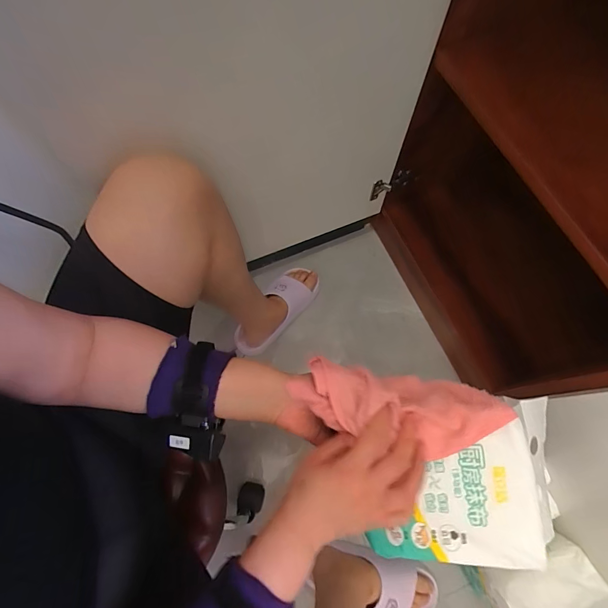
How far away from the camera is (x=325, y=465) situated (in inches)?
13.19

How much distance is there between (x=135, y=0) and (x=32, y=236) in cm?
39.3

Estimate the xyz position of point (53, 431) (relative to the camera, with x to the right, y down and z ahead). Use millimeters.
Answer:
(-258, 131, 359)

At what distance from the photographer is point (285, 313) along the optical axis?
778 mm

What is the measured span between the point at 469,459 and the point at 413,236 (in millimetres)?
619

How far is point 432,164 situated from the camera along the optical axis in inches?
27.16

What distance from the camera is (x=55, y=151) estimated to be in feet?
1.381

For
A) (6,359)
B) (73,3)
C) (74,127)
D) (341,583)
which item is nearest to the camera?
(73,3)

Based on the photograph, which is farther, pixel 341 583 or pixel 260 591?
pixel 341 583

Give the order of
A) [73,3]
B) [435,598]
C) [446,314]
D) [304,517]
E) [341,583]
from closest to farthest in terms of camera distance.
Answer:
[73,3] → [304,517] → [341,583] → [435,598] → [446,314]

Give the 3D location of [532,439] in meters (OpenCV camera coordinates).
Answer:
(0.245, 0.145, 0.374)

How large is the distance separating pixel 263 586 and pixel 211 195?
0.388m

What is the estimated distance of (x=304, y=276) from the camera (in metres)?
0.822

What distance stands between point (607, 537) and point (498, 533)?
0.352 metres

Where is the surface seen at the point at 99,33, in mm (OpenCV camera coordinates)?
(-155, -206, 265)

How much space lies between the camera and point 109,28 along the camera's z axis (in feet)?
0.852

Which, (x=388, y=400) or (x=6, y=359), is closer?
(x=6, y=359)

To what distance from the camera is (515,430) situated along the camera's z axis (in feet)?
1.112

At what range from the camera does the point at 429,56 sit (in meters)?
0.445

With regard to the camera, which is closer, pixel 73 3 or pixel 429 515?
pixel 73 3

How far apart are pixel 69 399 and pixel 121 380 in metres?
0.051

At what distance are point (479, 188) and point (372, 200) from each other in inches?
8.30

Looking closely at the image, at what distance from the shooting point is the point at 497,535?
0.328 meters
